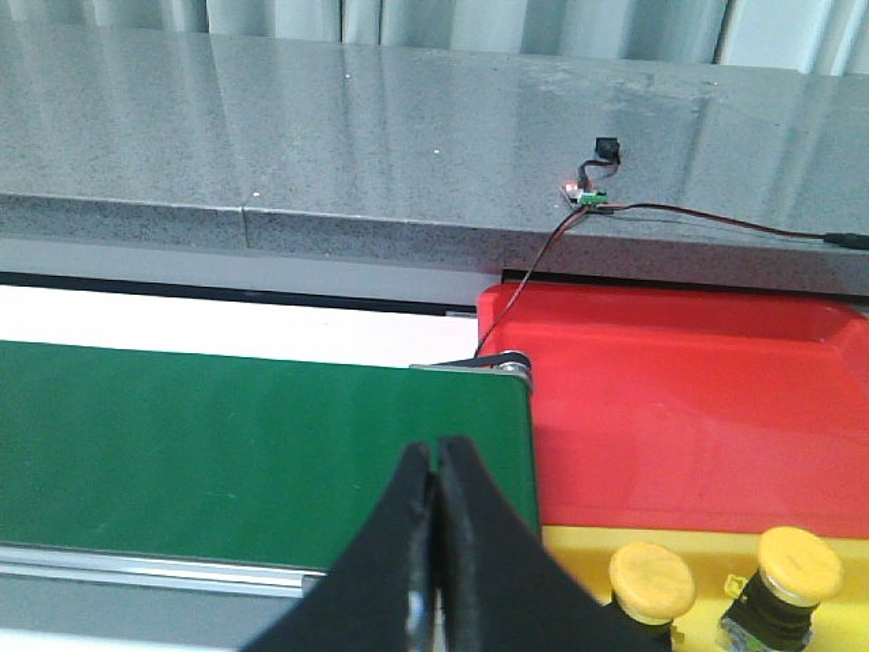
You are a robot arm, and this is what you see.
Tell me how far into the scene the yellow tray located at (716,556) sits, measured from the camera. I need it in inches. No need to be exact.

15 inches

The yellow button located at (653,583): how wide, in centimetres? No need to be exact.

4 centimetres

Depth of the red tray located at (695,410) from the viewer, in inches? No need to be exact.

20 inches

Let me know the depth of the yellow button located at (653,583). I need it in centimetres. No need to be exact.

30 centimetres

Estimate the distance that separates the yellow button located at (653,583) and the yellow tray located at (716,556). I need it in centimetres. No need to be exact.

9 centimetres

